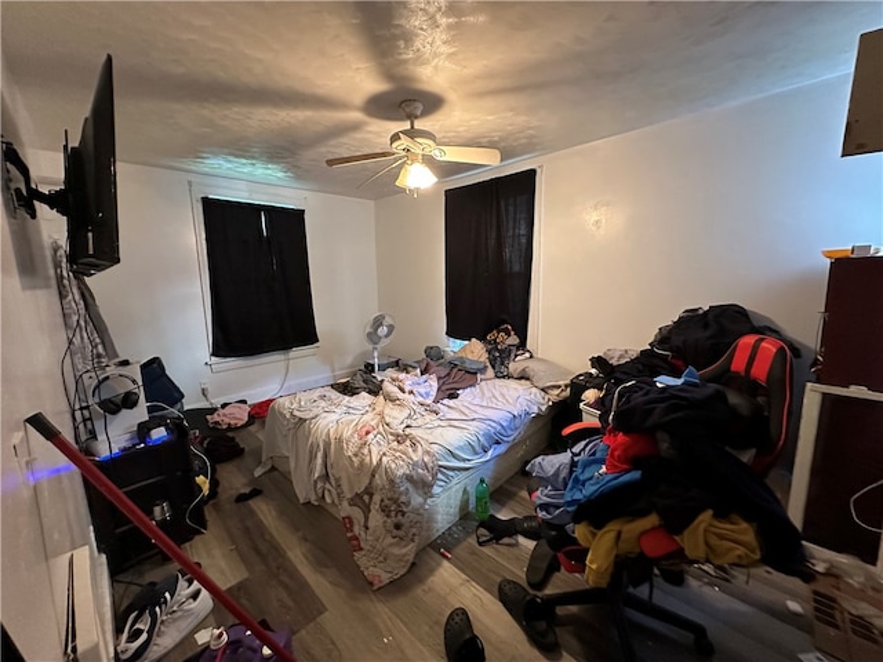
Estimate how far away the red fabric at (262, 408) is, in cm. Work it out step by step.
Edges: (249, 408), (275, 399)
Actual span: about 28.2 cm
Apparent span = sqrt((275 - 249)^2 + (408 - 399)^2) = 28 px
Focal length: about 360 px
Distance from the camera = focal length * actual span / apparent span = 360 * 28.2 / 28 = 362.6 cm
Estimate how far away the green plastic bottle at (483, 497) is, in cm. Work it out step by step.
Edges: (481, 478), (481, 521)
Actual span: about 25.8 cm
Apparent span = 521 - 478 = 43 px
Distance from the camera = focal length * actual span / apparent span = 360 * 25.8 / 43 = 216.0 cm
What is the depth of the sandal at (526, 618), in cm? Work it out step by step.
Edges: (501, 579), (556, 651)
Actual span: about 37.3 cm
Apparent span = sqrt((556 - 501)^2 + (651 - 579)^2) = 91 px
Distance from the camera = focal length * actual span / apparent span = 360 * 37.3 / 91 = 147.6 cm
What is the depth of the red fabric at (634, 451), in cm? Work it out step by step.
Edges: (607, 451), (658, 451)
Actual span: about 15.8 cm
Apparent span = 658 - 607 = 51 px
Distance from the camera = focal length * actual span / apparent span = 360 * 15.8 / 51 = 111.5 cm
